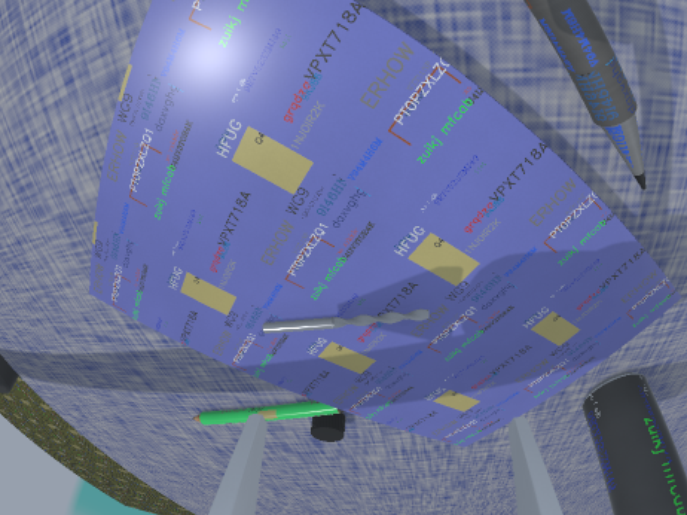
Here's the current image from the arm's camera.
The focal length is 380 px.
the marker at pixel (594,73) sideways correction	6.2 centimeters right.
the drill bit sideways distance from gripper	1.9 centimeters left.
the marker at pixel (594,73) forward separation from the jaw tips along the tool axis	5.2 centimeters.
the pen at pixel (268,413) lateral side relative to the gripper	Left.
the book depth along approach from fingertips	5.0 centimeters.
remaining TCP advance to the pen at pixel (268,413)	6.2 centimeters.
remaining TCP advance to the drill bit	4.7 centimeters.
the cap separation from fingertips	12.8 centimeters.
